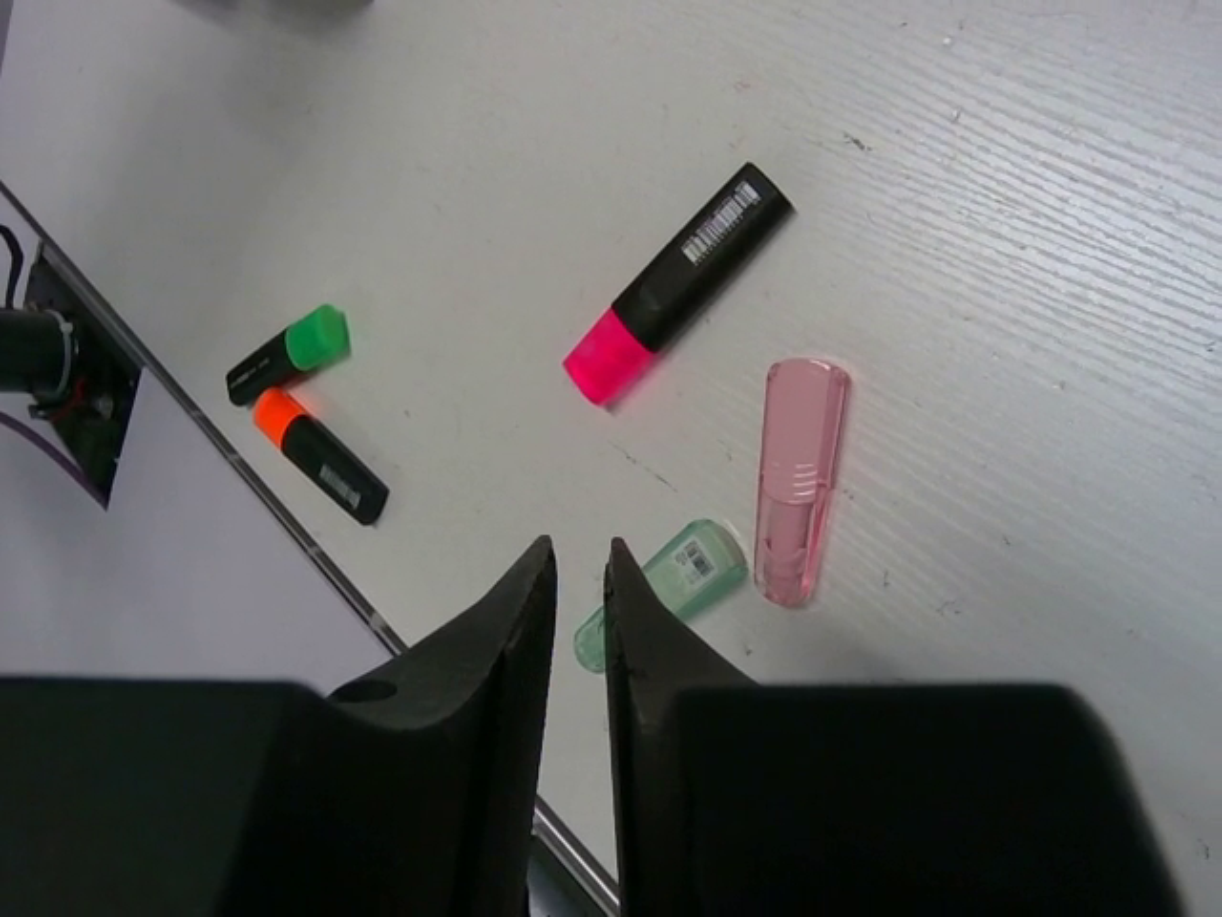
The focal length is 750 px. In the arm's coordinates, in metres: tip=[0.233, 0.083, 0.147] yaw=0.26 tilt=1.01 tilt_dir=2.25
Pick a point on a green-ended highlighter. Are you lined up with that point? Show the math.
Green-ended highlighter: at (312, 342)
Where the gripper would land, going straight down: (795, 517)
Offset right in the image ≈ -0.262 m
Offset up in the image ≈ 0.080 m
Image right, in the arm's axes = (cos(yaw), sin(yaw)) = (cos(0.26), sin(0.26)) = (0.966, 0.257)
Image up, in the arm's axes = (-sin(yaw), cos(yaw)) = (-0.257, 0.966)
Move = offset right × image right + offset up × image up = -0.262 × (0.966, 0.257) + 0.080 × (-0.257, 0.966) = (-0.274, 0.010) m
Goal = tip + move = (0.233, 0.083) + (-0.274, 0.010) = (-0.041, 0.093) m
Length of the move = √((-0.274)² + 0.010²) = 0.274 m
Lined up (within 0.02 m)? 0.274 ≥ 0.02, so no
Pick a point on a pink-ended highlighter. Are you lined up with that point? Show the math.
Pink-ended highlighter: at (808, 390)
Where the gripper would land, going straight down: (795, 517)
Offset right in the image ≈ 0.005 m
Offset up in the image ≈ 0.043 m
Image right, in the arm's axes = (cos(yaw), sin(yaw)) = (cos(0.26), sin(0.26)) = (0.966, 0.257)
Image up, in the arm's axes = (-sin(yaw), cos(yaw)) = (-0.257, 0.966)
Move = offset right × image right + offset up × image up = 0.005 × (0.966, 0.257) + 0.043 × (-0.257, 0.966) = (-0.006, 0.043) m
Goal = tip + move = (0.233, 0.083) + (-0.006, 0.043) = (0.227, 0.126) m
Length of the move = √((-0.006)² + 0.043²) = 0.043 m
Lined up (within 0.02 m)? 0.043 ≥ 0.02, so no
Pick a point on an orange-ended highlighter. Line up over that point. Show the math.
Orange-ended highlighter: at (308, 444)
Where the gripper would land, going straight down: (795, 517)
Offset right in the image ≈ -0.266 m
Offset up in the image ≈ 0.027 m
Image right, in the arm's axes = (cos(yaw), sin(yaw)) = (cos(0.26), sin(0.26)) = (0.966, 0.257)
Image up, in the arm's axes = (-sin(yaw), cos(yaw)) = (-0.257, 0.966)
Move = offset right × image right + offset up × image up = -0.266 × (0.966, 0.257) + 0.027 × (-0.257, 0.966) = (-0.264, -0.042) m
Goal = tip + move = (0.233, 0.083) + (-0.264, -0.042) = (-0.031, 0.041) m
Length of the move = √((-0.264)² + (-0.042)²) = 0.267 m
Lined up to begin with (within 0.02 m)? 0.267 ≥ 0.02, so no
